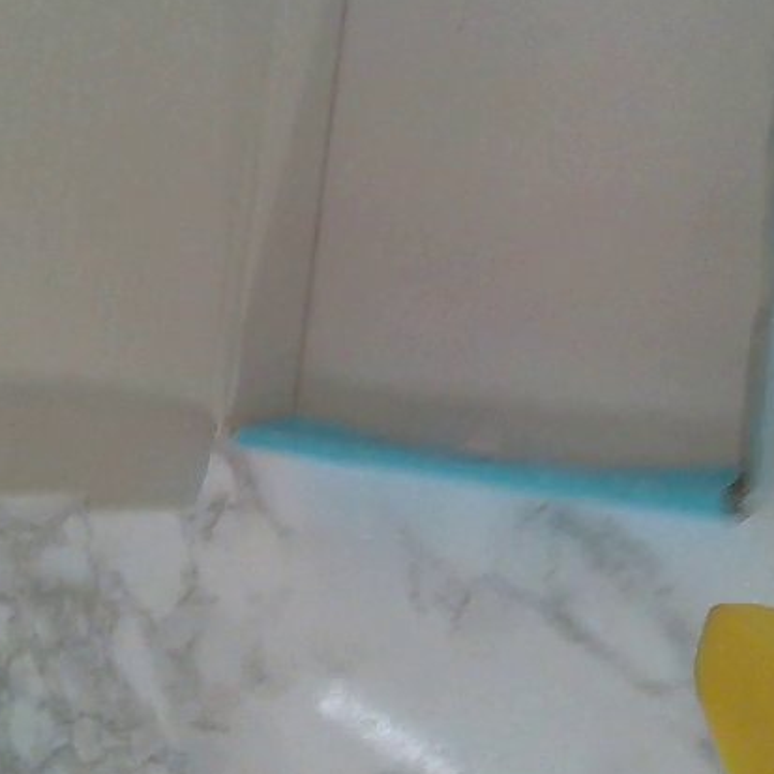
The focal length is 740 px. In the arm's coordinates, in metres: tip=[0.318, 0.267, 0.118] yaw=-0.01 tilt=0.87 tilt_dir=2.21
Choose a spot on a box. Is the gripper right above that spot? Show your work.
Box: pixel (387, 180)
Going straight down, the gripper lands at: (591, 584)
Gap right in the image ≈ -0.052 m
Gap up in the image ≈ 0.116 m
Image right, in the arm's axes = (cos(yaw), sin(yaw)) = (cos(-0.01), sin(-0.01)) = (1.000, -0.010)
Image up, in the arm's axes = (-sin(yaw), cos(yaw)) = (0.010, 1.000)
Move = gap right × image right + gap up × image up = -0.052 × (1.000, -0.010) + 0.116 × (0.010, 1.000) = (-0.051, 0.117) m
Target = tip + move = (0.318, 0.267) + (-0.051, 0.117) = (0.267, 0.384) m
Distance to move = √((-0.051)² + 0.117²) = 0.128 m
Lined up (within 0.02 m)? 0.128 ≥ 0.02, so no
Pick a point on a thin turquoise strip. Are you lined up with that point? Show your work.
Thin turquoise strip: pixel (694, 490)
Going straight down, the gripper lands at: (591, 584)
Gap right in the image ≈ 0.027 m
Gap up in the image ≈ 0.021 m
Image right, in the arm's axes = (cos(yaw), sin(yaw)) = (cos(-0.01), sin(-0.01)) = (1.000, -0.010)
Image up, in the arm's axes = (-sin(yaw), cos(yaw)) = (0.010, 1.000)
Move = gap right × image right + gap up × image up = 0.027 × (1.000, -0.010) + 0.021 × (0.010, 1.000) = (0.027, 0.021) m
Target = tip + move = (0.318, 0.267) + (0.027, 0.021) = (0.345, 0.288) m
Distance to move = √(0.027² + 0.021²) = 0.034 m
Lined up (within 0.02 m)? 0.034 ≥ 0.02, so no
